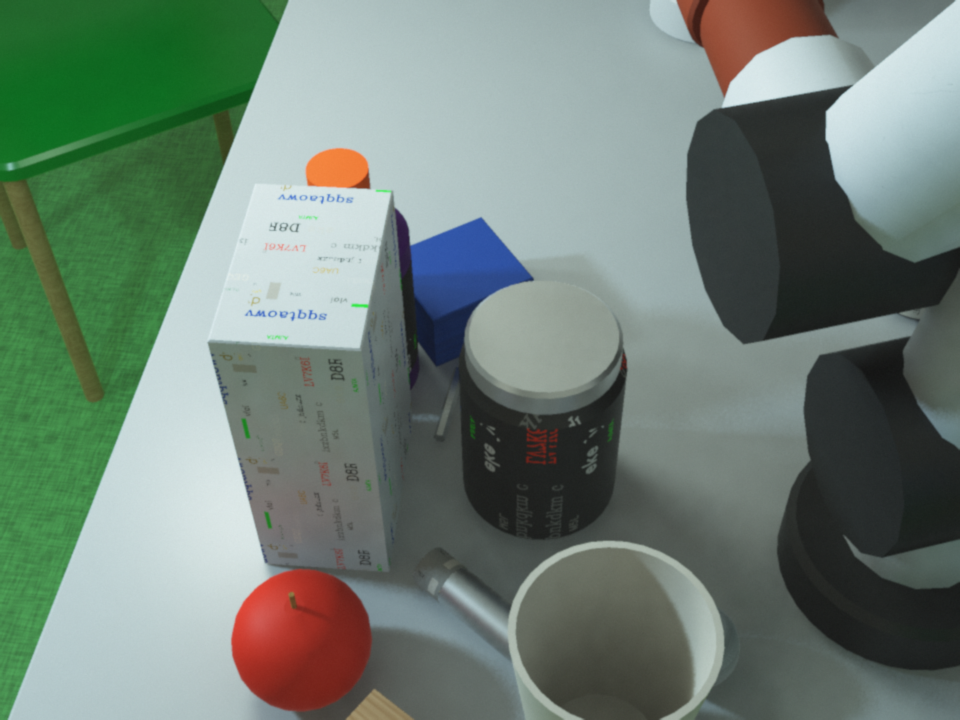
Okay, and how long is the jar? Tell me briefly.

Estimated 129 millimeters.

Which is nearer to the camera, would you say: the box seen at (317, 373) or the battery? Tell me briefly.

the box

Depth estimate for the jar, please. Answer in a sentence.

It's about 567 millimeters away.

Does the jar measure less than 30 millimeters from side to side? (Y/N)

N

